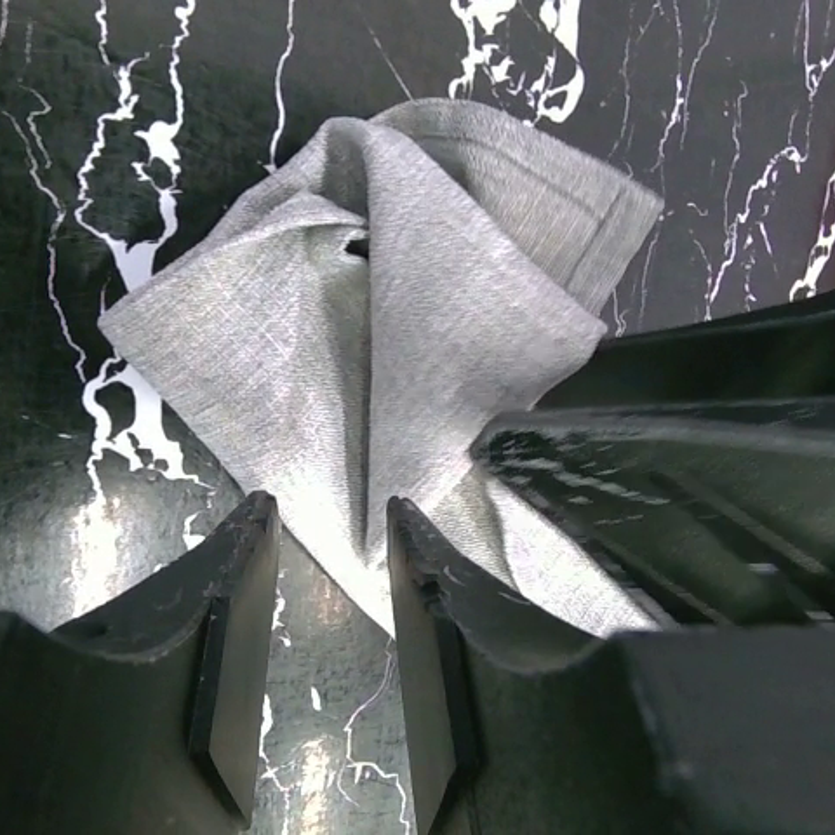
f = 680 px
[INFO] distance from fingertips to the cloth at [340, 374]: 4.1 centimetres
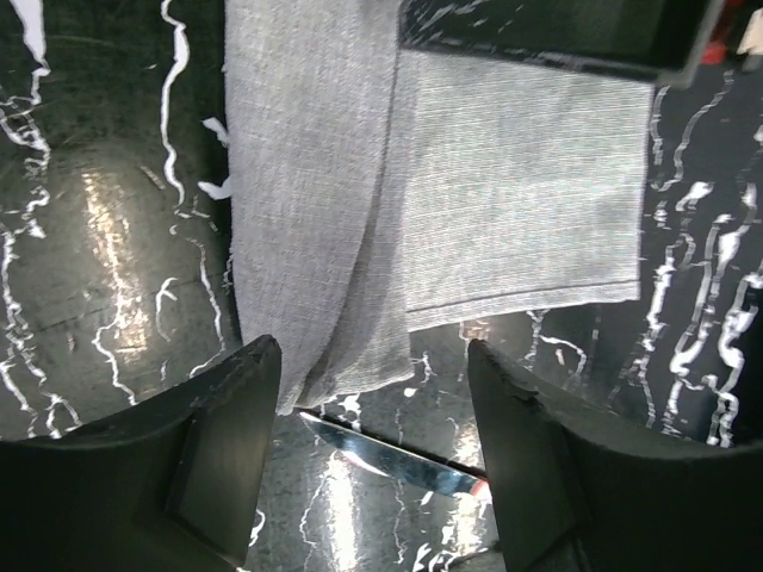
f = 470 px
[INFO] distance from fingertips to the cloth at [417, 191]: 8.4 centimetres
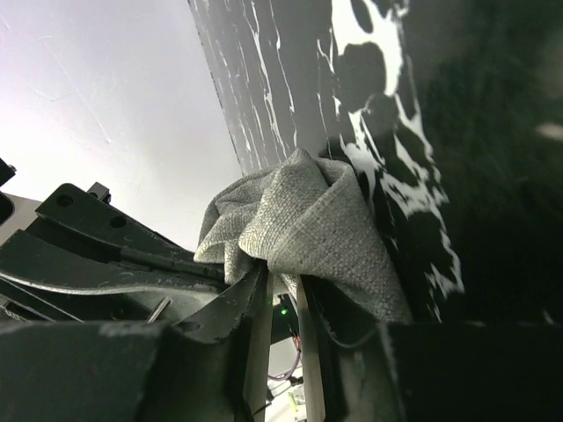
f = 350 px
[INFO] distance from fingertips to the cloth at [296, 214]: 5.4 centimetres
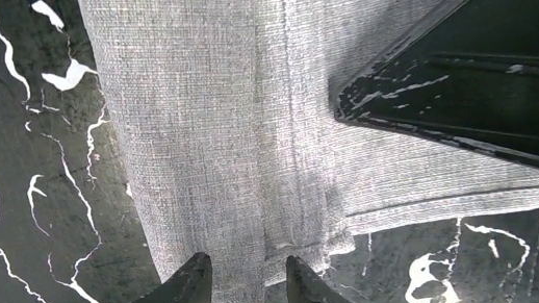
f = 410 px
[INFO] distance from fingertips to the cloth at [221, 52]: 7.5 centimetres
